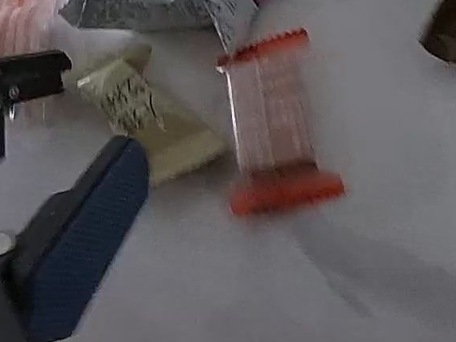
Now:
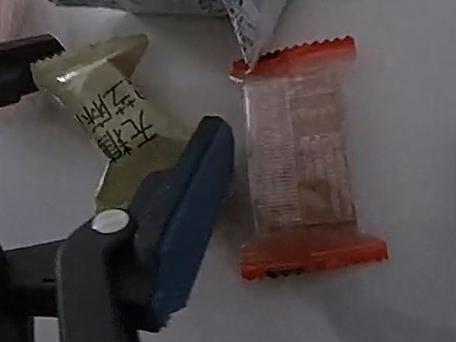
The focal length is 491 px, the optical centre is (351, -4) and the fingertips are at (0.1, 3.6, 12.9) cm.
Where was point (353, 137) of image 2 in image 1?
[311, 103]
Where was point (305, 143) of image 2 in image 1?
[274, 110]
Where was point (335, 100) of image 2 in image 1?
[295, 76]
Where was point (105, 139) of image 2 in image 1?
[124, 117]
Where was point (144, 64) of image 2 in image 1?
[150, 66]
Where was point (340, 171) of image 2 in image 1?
[301, 129]
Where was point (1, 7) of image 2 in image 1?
[30, 36]
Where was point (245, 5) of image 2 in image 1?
[222, 10]
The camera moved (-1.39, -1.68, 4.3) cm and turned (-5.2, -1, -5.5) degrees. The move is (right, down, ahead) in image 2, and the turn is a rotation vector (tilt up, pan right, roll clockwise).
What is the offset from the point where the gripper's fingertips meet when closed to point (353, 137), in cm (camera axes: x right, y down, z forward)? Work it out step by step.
Same point in image 1: (311, 103)
Lens distortion: small
With the camera's turn undone = (311, 103) rotated by (5.2, 1, 5.5) degrees = (312, 53)
Disparity in y = 53 - 137 = -84 px
Pixels from centre = 53 - (-4) = 57 px
Depth = (focal length * move down - pixels from centre * move ahead) / disparity = (491 * (-1.68) - 57 * 4.3) / (-84) = (-824.88 - 245.1) / (-84) = -1069.98 / (-84) = 12.7 cm
Right of the camera ~ 0.1 cm
Down from the camera ~ 3.8 cm
From the fingertips = (right, down, depth) - fingertips = (0.1, 3.8, 12.7) - (0.1, 3.6, 12.9) = (0.0, 0.2, -0.2) cm
Would closing now pinch that exact spot? yes
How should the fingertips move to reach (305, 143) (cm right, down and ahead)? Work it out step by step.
Same point in image 1: (274, 110)
Lens distortion: small
With the camera's turn undone = (274, 110) rotated by (5.2, 1, 5.5) degrees = (276, 56)
Disparity in y = 56 - 143 = -87 px
Pixels from centre = 56 - (-4) = 60 px
Depth = (focal length * move down - pixels from centre * move ahead) / disparity = (491 * (-1.68) - 60 * 4.3) / (-87) = (-824.88 - 258) / (-87) = -1082.88 / (-87) = 12.4 cm
Right of the camera ~ -1.2 cm
Down from the camera ~ 3.9 cm
From the fingertips = (right, down, depth) - fingertips = (-1.2, 3.9, 12.4) - (0.1, 3.6, 12.9) = (-1.3, 0.3, -0.5) cm
Would closing now pinch that exact spot? yes
